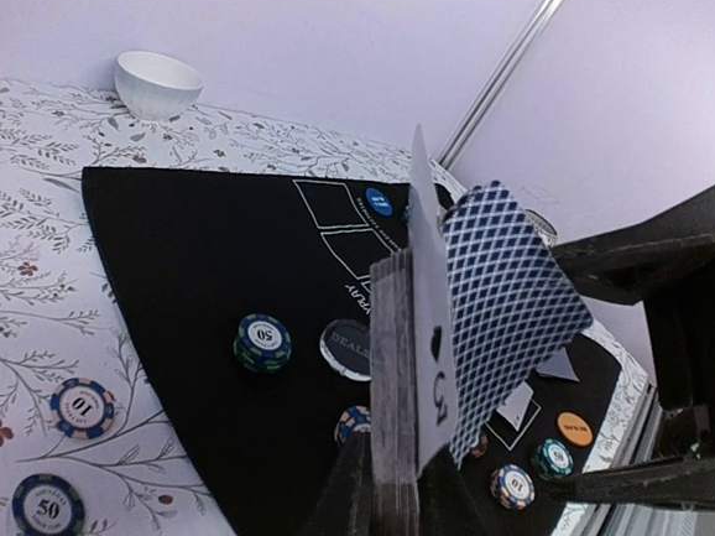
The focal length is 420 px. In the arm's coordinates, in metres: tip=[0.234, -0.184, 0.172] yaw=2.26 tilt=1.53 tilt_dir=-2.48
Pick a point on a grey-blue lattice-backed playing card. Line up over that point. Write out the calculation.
Grey-blue lattice-backed playing card: pixel (517, 310)
Spot straight below the gripper: below the picture
Offset right in the picture ≈ 0.024 m
Offset up in the picture ≈ 0.036 m
Picture right, in the arm's axes = (cos(yaw), sin(yaw)) = (cos(2.26), sin(2.26)) = (-0.636, 0.772)
Picture up, in the arm's axes = (-sin(yaw), cos(yaw)) = (-0.772, -0.636)
Move = offset right × picture right + offset up × picture up = 0.024 × (-0.636, 0.772) + 0.036 × (-0.772, -0.636) = (-0.043, -0.004) m
New position = tip + move = (0.234, -0.184) + (-0.043, -0.004) = (0.191, -0.188) m
Distance to move = √((-0.043)² + (-0.004)²) = 0.043 m
Lined up before the move (within 0.02 m)? 0.043 ≥ 0.02, so no
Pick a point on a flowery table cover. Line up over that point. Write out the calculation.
Flowery table cover: pixel (139, 485)
Spot straight below the gripper: below the picture
Offset right in the picture ≈ -0.061 m
Offset up in the picture ≈ 0.030 m
Picture right, in the arm's axes = (cos(yaw), sin(yaw)) = (cos(2.26), sin(2.26)) = (-0.636, 0.772)
Picture up, in the arm's axes = (-sin(yaw), cos(yaw)) = (-0.772, -0.636)
Move = offset right × picture right + offset up × picture up = -0.061 × (-0.636, 0.772) + 0.030 × (-0.772, -0.636) = (0.016, -0.066) m
New position = tip + move = (0.234, -0.184) + (0.016, -0.066) = (0.250, -0.250) m
Distance to move = √(0.016² + (-0.066)²) = 0.068 m
Lined up before the move (within 0.02 m)? 0.068 ≥ 0.02, so no
